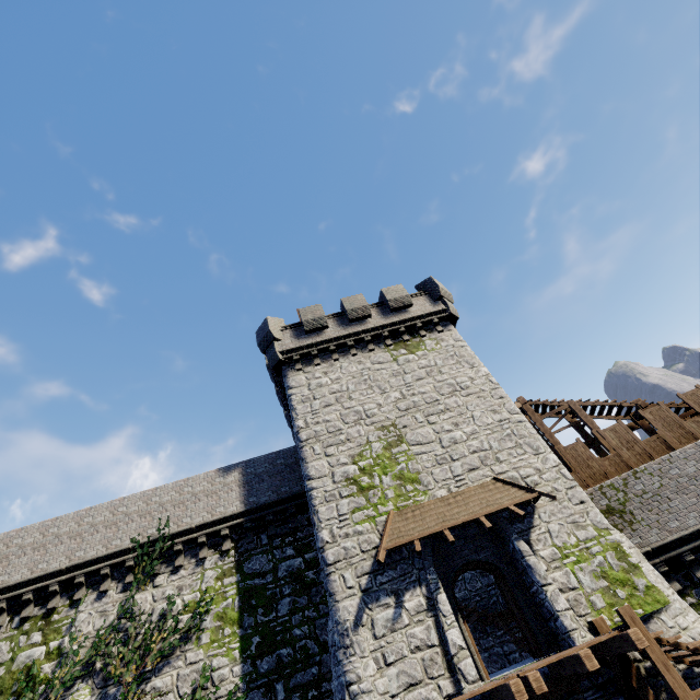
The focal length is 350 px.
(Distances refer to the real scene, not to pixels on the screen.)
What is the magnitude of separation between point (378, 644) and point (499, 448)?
26.3ft

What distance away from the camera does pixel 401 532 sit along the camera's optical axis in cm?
1180

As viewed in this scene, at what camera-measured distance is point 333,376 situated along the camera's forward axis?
17766 millimetres

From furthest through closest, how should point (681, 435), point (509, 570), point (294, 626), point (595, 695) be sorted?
point (681, 435), point (294, 626), point (509, 570), point (595, 695)

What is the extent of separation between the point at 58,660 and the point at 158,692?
15.0 feet

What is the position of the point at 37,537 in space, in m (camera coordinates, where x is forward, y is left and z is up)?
(15.81, 14.11, -8.47)

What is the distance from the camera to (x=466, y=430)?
14.9 m

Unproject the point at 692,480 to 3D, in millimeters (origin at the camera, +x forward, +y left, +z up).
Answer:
(13734, -13455, -5129)

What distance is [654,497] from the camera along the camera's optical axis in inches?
544

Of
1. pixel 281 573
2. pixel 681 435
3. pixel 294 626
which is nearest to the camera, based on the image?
pixel 294 626

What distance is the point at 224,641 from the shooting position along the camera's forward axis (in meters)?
13.0

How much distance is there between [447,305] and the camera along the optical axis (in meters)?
20.0

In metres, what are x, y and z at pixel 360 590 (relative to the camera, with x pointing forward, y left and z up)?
(11.22, -0.33, -7.70)

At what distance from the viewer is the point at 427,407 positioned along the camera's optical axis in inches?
628

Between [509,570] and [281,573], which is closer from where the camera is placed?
[509,570]

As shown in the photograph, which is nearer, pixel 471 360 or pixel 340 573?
pixel 340 573

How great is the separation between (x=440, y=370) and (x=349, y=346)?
4887 mm

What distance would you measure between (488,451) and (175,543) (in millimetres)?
13896

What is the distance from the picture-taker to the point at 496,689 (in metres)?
8.98

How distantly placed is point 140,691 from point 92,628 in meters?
3.26

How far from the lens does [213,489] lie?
16.7 m

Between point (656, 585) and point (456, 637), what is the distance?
6434mm
